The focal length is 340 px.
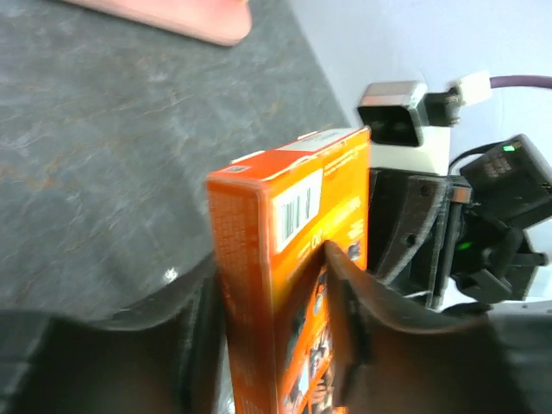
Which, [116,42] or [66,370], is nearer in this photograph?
[66,370]

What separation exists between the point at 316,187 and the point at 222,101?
0.357 metres

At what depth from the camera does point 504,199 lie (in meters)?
0.257

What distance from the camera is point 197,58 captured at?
440 millimetres

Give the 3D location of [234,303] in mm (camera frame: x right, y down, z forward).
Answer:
(-16, 32, 113)

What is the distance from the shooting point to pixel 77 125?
283 mm

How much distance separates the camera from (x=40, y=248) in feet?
0.754

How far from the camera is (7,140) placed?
0.240 metres

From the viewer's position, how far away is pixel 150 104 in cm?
35.1

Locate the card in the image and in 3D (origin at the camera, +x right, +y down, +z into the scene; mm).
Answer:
(285, 259), at (1, 17, 110)

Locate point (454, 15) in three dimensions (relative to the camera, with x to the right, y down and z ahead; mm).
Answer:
(322, -359, 621)

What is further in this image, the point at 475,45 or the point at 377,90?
the point at 475,45

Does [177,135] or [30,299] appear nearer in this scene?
[30,299]

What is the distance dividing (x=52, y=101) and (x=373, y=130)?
0.849 feet

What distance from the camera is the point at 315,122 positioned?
0.626 m

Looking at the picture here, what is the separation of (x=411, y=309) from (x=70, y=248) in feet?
0.815

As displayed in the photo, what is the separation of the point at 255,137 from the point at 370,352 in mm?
423

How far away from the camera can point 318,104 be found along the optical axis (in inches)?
26.38
